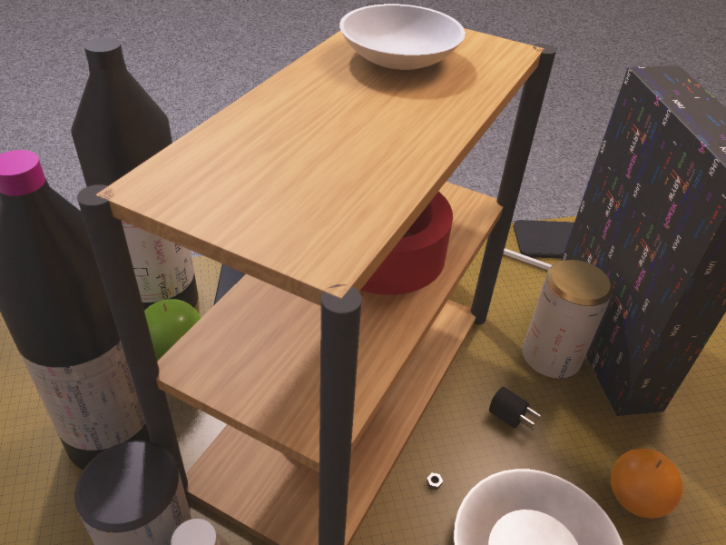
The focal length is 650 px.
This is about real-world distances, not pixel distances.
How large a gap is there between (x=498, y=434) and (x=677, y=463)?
0.577ft

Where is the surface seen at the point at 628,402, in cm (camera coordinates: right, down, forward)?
(27.2, 13.3, 66.3)

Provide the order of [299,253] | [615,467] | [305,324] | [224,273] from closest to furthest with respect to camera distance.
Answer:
1. [299,253]
2. [305,324]
3. [615,467]
4. [224,273]

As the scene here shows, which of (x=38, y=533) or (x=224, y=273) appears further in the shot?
(x=224, y=273)

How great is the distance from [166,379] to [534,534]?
1.143 ft

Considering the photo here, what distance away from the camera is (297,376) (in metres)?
0.480

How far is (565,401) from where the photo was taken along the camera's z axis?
689mm

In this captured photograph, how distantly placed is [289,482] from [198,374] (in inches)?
6.78

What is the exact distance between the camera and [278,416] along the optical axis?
45.4 centimetres

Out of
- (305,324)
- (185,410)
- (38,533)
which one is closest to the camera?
(305,324)

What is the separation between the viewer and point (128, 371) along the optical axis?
0.543 m

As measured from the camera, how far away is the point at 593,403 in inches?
27.12

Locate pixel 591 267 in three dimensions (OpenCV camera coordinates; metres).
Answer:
(0.234, -0.005, 0.664)

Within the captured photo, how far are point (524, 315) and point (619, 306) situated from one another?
0.139 m

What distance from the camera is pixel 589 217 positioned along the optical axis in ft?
2.331

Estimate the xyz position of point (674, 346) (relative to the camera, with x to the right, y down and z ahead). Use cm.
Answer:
(29.2, 6.9, 60.8)

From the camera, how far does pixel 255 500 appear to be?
0.577 metres

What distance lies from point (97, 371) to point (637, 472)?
0.467 m

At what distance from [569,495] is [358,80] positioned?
0.411 meters

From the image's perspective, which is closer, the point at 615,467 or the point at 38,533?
the point at 38,533

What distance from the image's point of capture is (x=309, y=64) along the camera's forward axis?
50.3cm

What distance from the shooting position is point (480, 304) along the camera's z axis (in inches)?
29.26

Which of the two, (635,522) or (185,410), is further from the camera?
(185,410)
